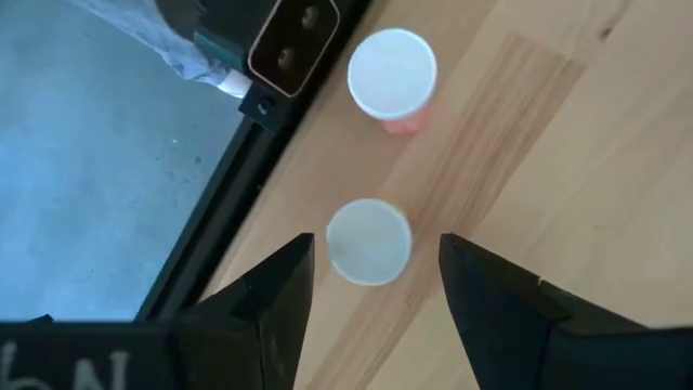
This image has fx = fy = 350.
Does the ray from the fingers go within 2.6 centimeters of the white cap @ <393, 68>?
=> No
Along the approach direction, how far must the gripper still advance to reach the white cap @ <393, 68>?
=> 1.3 centimeters ahead.
